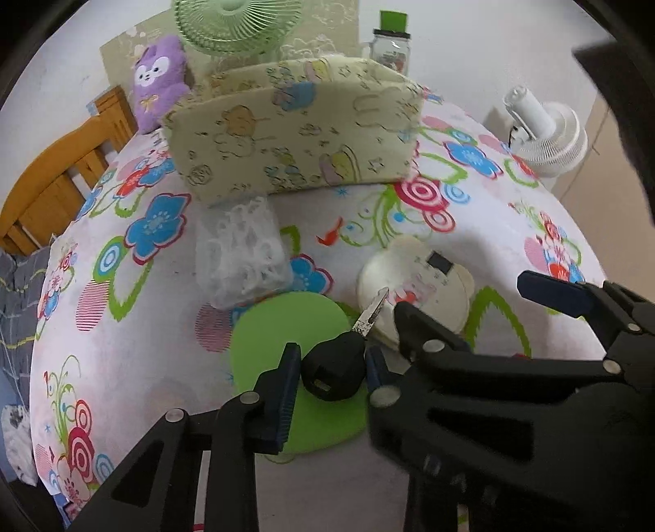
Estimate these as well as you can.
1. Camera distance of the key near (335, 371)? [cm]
It's roughly 11.2 centimeters from the lens.
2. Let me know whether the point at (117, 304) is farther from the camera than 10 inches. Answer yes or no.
No.
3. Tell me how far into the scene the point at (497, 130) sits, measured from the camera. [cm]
Estimated at 60.5 centimeters.
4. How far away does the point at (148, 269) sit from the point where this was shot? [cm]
It's roughly 17.4 centimeters from the lens.
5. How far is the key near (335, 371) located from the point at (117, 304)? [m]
~0.192 meters
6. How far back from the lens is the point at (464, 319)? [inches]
Its depth is about 5.5 inches.
